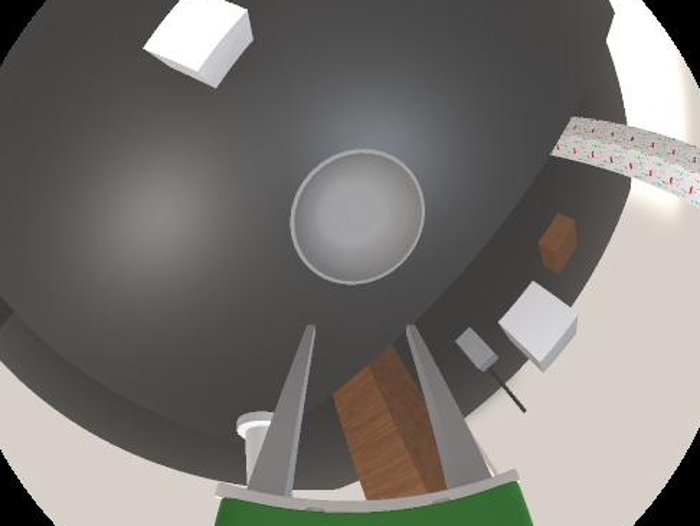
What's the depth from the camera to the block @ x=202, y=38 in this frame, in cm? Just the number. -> 8.3
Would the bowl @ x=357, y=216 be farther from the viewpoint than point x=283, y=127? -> yes
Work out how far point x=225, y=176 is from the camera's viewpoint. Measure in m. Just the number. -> 0.172
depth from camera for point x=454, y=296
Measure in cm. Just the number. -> 168.0
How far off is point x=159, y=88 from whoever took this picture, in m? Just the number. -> 0.118
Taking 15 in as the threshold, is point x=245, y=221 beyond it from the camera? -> no
